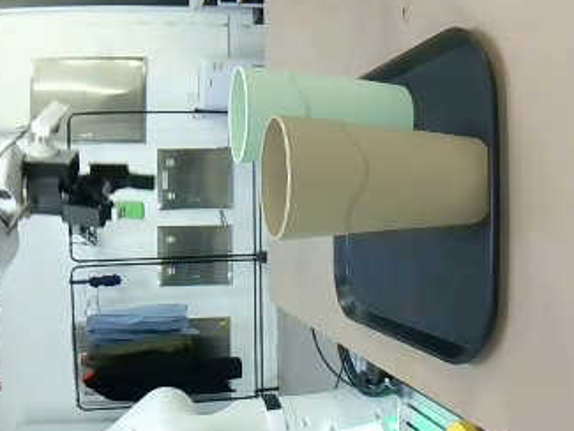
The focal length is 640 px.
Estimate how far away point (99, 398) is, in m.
4.531
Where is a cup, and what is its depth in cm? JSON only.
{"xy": [262, 92], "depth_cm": 51.4}
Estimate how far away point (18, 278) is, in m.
4.374
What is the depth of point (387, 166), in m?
0.413
